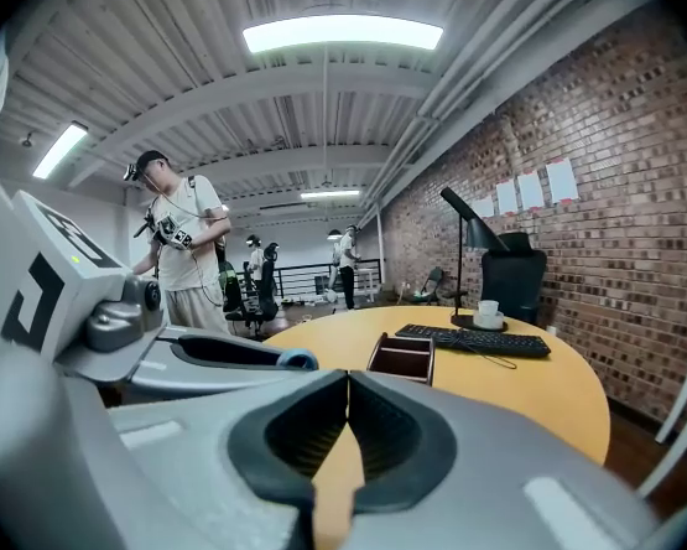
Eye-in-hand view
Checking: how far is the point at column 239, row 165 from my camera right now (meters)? 2.744 meters.
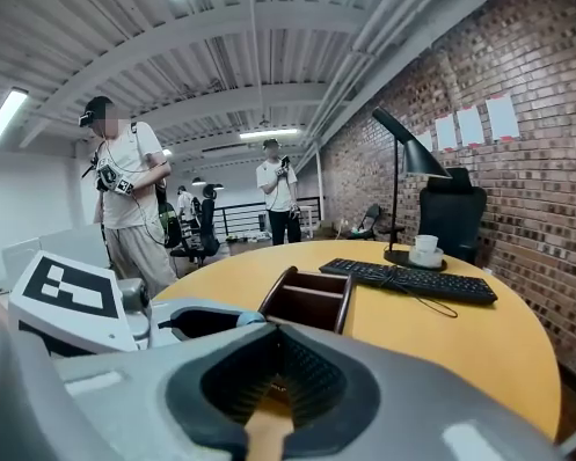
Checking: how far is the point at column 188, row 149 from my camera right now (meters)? 4.214 meters.
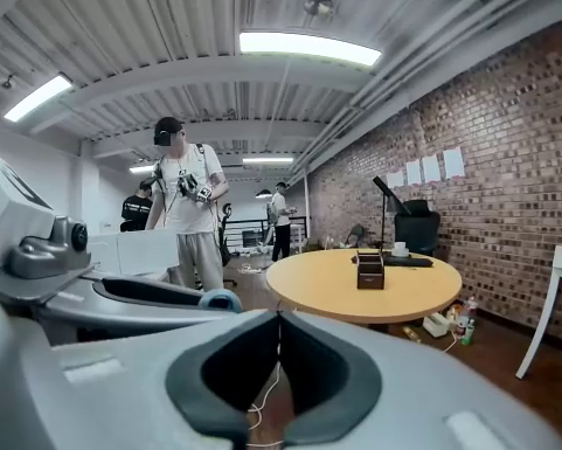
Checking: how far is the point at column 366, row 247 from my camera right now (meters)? 3.072 meters.
